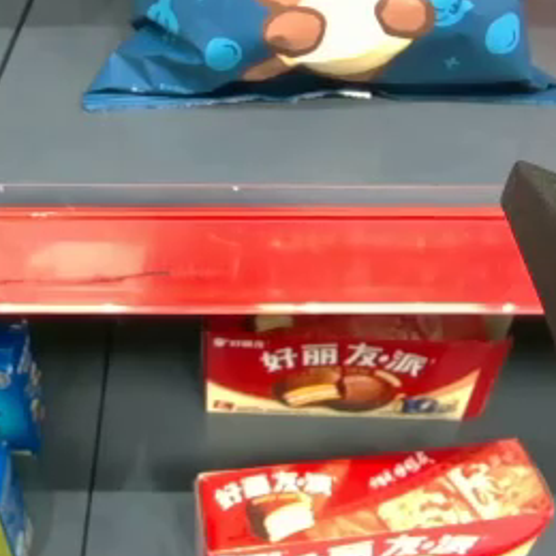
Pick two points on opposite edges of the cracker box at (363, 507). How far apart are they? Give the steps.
Actual size: about 24.3 cm
Opposite edges: (199, 507), (552, 507)
Apparent size = 552 - 199 = 353 px
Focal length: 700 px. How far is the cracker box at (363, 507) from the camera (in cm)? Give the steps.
Depth = focal length * actual size / apparent size = 700 * 24.3 / 353 = 48.2 cm
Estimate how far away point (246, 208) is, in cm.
26.3
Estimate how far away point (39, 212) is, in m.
0.26
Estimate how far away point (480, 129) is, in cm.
29.2
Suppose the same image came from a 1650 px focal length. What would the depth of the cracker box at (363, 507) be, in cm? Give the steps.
Depth = focal length * actual size / apparent size = 1650 * 24.3 / 353 = 113.6 cm
